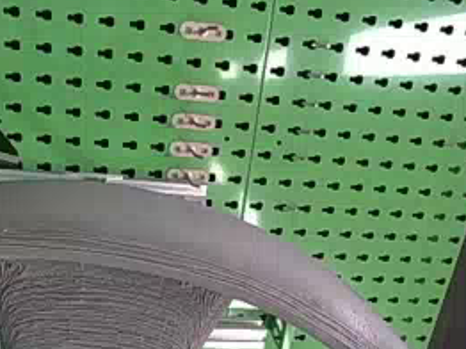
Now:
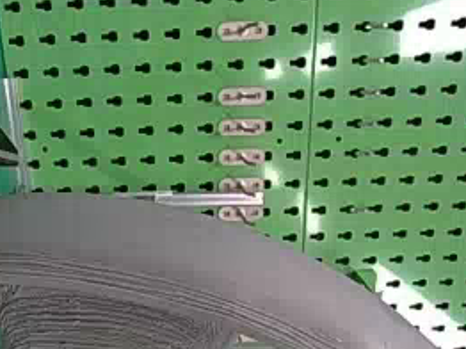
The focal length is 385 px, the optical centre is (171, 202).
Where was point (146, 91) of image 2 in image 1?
[107, 76]
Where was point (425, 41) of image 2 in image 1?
[360, 65]
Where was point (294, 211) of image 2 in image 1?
[234, 204]
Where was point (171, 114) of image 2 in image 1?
[129, 102]
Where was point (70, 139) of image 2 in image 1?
[25, 114]
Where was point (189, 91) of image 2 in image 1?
[148, 82]
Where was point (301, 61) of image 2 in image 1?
[253, 67]
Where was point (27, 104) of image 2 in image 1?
out of view
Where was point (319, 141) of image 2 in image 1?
[262, 143]
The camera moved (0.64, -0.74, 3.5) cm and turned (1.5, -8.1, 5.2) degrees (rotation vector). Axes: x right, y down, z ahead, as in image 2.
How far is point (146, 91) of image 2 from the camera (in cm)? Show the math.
Match in image 1: (107, 76)
Lens distortion: small
With the camera's turn undone = (107, 76) rotated by (-1.5, 8.1, -5.2) degrees = (152, 93)
Parallax in x = 152 − 146 = 6 px, too small to triangulate
Depth ≈ 62.7 cm
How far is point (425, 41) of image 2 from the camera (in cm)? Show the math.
Match in image 1: (360, 65)
Lens distortion: small
With the camera's turn undone = (360, 65) rotated by (-1.5, 8.1, -5.2) degrees = (416, 45)
Parallax in x = 416 − 425 = -9 px, too small to triangulate
Depth ≈ 60.3 cm
